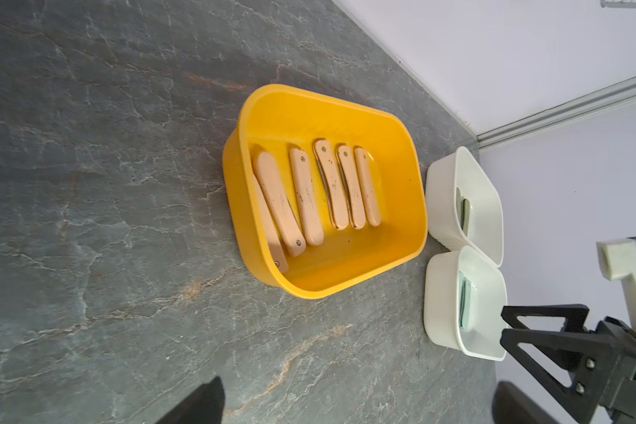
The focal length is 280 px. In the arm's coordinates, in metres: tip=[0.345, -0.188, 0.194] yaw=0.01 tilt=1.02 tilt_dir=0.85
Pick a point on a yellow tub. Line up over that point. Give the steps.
Yellow tub: pixel (287, 117)
Where the gripper would land: (183, 350)
Gap right in the picture ≈ 0.055 m
Gap up in the picture ≈ 0.196 m
Picture right, in the arm's axes = (cos(yaw), sin(yaw)) = (cos(0.01), sin(0.01)) = (1.000, 0.010)
Picture up, in the arm's axes = (-sin(yaw), cos(yaw)) = (-0.010, 1.000)
Move = gap right × picture right + gap up × picture up = 0.055 × (1.000, 0.010) + 0.196 × (-0.010, 1.000) = (0.053, 0.197) m
New position = tip + move = (0.345, -0.188) + (0.053, 0.197) = (0.398, 0.009) m
Length of the move = √(0.053² + 0.197²) = 0.204 m
Lined up to begin with (within 0.02 m)? 0.204 ≥ 0.02, so no
